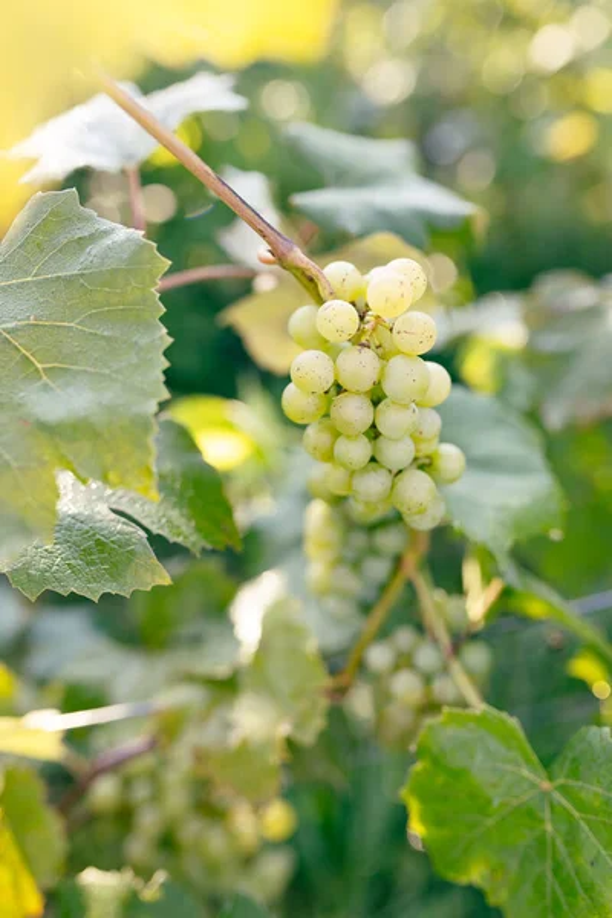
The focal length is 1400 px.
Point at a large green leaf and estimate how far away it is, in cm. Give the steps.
Location: (374, 187)
Endpoints: (288, 138), (468, 225)
Size in the image = √((468 − 288)² + (225 − 138)²) = 200 px
Actual size ≈ 10.3 cm
Distance = focal length × actual size ÷ size in the image = 1400 × 10.3 ÷ 200 = 72.1 cm
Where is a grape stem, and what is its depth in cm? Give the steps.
Location: (228, 196)
Endpoints: (100, 74), (332, 294)
Size in the image = √((332 − 100)² + (294 − 74)²) = 320 px
Actual size ≈ 11.6 cm
Distance = focal length × actual size ÷ size in the image = 1400 × 11.6 ÷ 320 = 50.8 cm
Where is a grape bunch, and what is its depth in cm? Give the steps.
Location: (374, 397)
Endpoints: (352, 265), (407, 525)
Size in the image = √((407 − 352)² + (525 − 265)²) = 266 px
Actual size ≈ 9.9 cm
Distance = focal length × actual size ÷ size in the image = 1400 × 9.9 ÷ 266 = 52.1 cm
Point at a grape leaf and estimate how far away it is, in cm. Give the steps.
Location: (118, 129)
Endpoints: (14, 156), (231, 86)
Size in the image = √((231 − 14)² + (156 − 86)²) = 228 px
Actual size ≈ 10.2 cm
Distance = focal length × actual size ÷ size in the image = 1400 × 10.2 ÷ 228 = 62.6 cm
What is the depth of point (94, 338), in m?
0.482
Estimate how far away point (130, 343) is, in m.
0.479
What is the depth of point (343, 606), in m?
0.694
